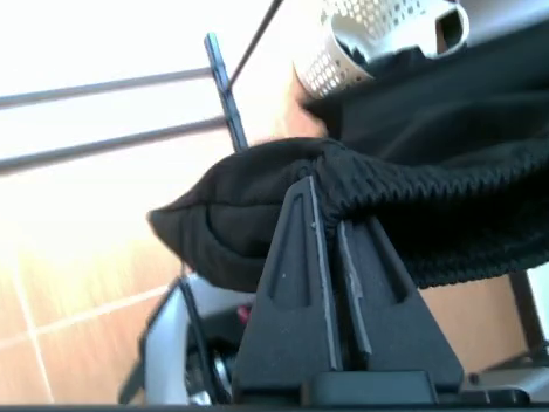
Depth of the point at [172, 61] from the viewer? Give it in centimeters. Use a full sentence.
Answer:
The distance from the camera to the point at [172, 61] is 119.0 centimeters.
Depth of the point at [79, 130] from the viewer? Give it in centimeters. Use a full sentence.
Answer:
The distance from the camera to the point at [79, 130] is 107.8 centimeters.
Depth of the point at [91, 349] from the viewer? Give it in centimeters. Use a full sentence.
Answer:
The distance from the camera to the point at [91, 349] is 102.1 centimeters.
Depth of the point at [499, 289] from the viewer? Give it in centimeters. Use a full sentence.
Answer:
The distance from the camera to the point at [499, 289] is 151.6 centimeters.
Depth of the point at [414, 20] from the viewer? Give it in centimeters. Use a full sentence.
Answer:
The distance from the camera to the point at [414, 20] is 119.6 centimeters.
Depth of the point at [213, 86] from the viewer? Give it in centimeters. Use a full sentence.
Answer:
The distance from the camera to the point at [213, 86] is 122.3 centimeters.
